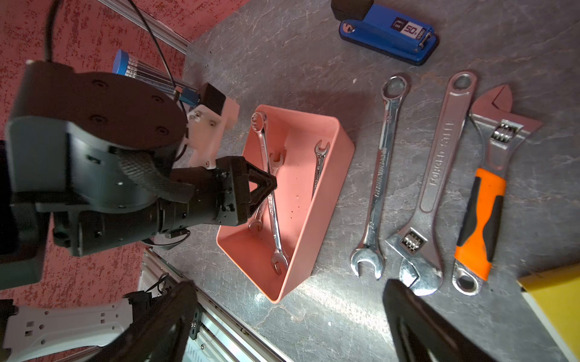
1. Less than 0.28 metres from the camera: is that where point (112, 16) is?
No
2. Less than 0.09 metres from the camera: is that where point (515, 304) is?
No
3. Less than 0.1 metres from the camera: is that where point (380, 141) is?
No
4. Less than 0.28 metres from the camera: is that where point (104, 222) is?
Yes
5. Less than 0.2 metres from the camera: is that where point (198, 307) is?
No
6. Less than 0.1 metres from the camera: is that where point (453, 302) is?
No
